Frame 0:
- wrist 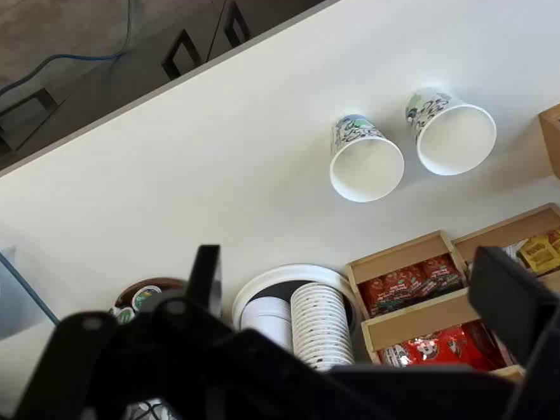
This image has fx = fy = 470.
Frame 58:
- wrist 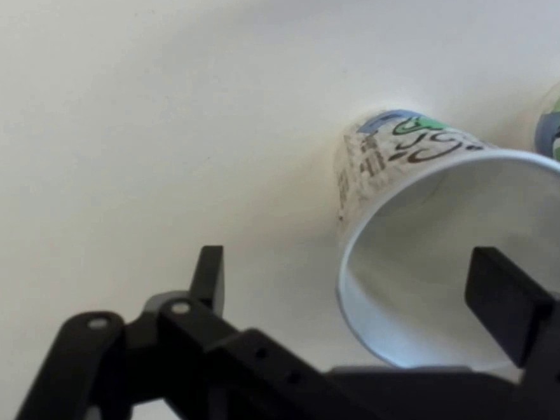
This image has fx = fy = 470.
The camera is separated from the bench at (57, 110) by 23.7 centimeters.
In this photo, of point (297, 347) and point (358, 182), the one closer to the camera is point (358, 182).
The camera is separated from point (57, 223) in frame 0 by 71.6 centimeters.
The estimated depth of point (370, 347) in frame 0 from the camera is 64.3 centimeters.
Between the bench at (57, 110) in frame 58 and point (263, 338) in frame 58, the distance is 19.6 centimeters.
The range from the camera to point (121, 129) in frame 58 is 24.2 centimeters.
